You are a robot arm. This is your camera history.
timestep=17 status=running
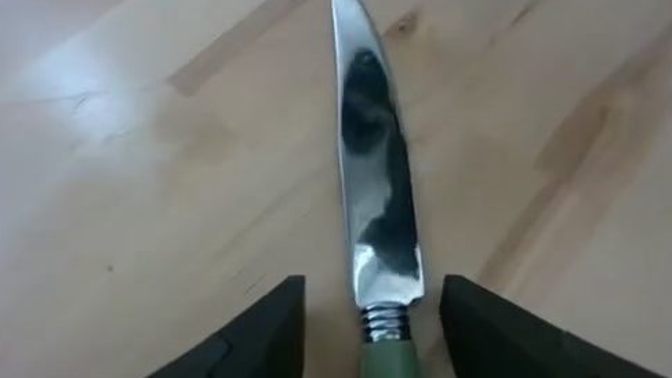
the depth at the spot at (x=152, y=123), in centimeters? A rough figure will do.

Approximately 13 cm.

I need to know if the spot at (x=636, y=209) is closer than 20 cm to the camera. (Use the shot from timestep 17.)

Yep.

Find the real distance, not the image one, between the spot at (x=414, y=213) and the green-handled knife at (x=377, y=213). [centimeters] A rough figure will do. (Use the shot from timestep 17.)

Roughly 1 cm in a straight line.

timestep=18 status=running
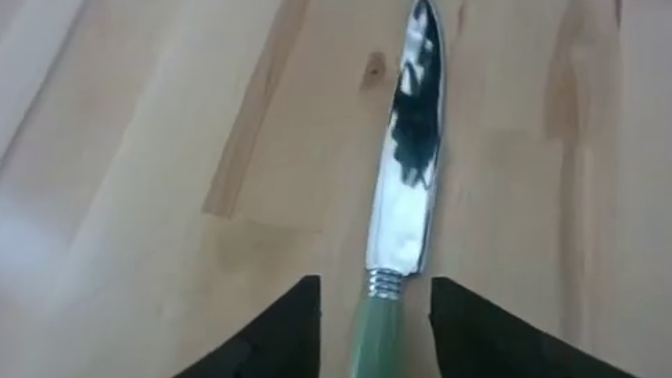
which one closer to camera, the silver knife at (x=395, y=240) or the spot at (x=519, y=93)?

It looks like the silver knife at (x=395, y=240) is nearer.

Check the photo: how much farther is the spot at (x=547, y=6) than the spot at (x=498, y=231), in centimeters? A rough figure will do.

The gap is 3 cm.

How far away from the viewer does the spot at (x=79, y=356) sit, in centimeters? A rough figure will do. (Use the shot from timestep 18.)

About 14 cm from the camera.

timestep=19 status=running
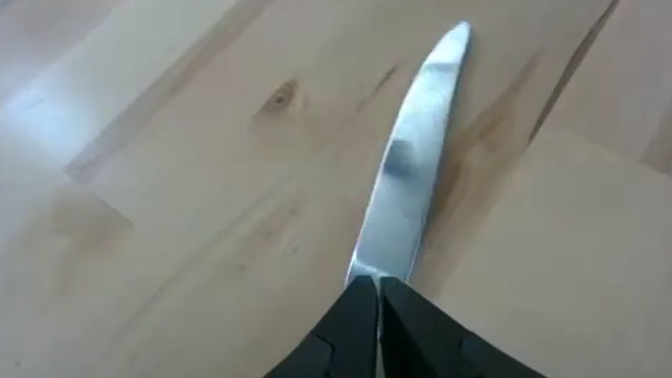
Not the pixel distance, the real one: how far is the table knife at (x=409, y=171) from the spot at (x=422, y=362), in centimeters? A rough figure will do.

That's roughly 9 cm.

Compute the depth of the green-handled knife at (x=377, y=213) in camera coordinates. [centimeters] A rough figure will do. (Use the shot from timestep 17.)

Around 11 cm.

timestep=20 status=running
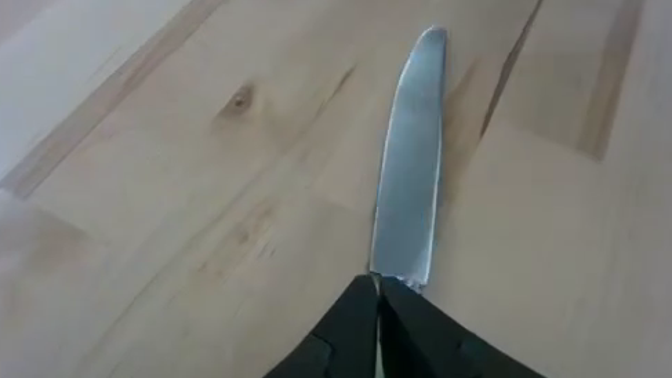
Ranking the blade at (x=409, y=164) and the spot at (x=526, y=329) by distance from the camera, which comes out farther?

The blade at (x=409, y=164) is the more distant one.

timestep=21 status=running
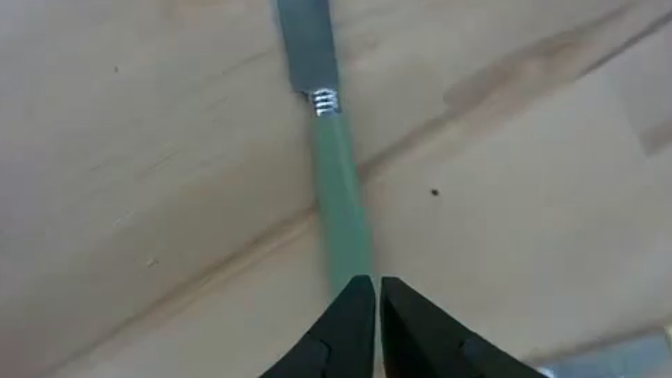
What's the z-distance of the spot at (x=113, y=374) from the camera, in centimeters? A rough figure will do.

The camera is 17 cm from the spot at (x=113, y=374).

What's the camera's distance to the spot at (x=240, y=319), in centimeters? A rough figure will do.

It's 17 cm away.

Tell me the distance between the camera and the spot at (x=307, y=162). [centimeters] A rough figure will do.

The spot at (x=307, y=162) sits about 17 cm away.

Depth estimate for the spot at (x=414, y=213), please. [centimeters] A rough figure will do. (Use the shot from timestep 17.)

Roughly 11 cm from the viewpoint.

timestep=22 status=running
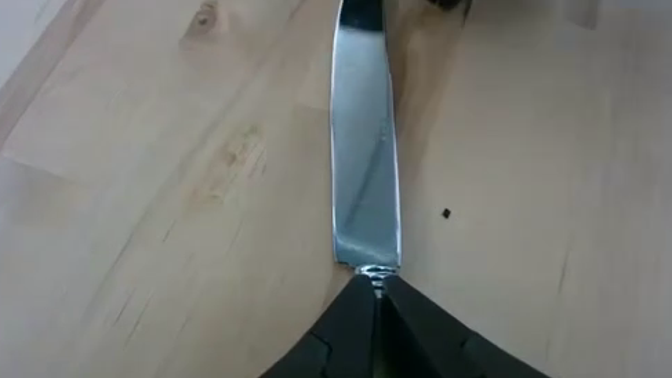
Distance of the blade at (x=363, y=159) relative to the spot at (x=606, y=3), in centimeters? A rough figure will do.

Straight line: 11 cm.

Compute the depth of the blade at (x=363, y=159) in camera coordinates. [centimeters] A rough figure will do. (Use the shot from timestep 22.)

Maybe 13 cm.

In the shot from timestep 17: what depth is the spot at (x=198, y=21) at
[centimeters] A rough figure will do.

That's 15 cm.

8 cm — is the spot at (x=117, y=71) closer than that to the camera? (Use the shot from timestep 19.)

Nope.

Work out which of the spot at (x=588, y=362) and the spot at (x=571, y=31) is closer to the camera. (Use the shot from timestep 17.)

The spot at (x=588, y=362), by the look of it.

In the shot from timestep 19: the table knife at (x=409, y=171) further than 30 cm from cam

Nope.

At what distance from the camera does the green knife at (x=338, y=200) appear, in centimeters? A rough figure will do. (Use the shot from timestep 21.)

Estimated at 17 cm.

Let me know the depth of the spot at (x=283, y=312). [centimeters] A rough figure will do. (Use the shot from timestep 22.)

About 12 cm from the camera.

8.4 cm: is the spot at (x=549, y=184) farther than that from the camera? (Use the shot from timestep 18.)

Yep.

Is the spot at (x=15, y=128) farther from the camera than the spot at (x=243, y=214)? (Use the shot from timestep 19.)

Yep.

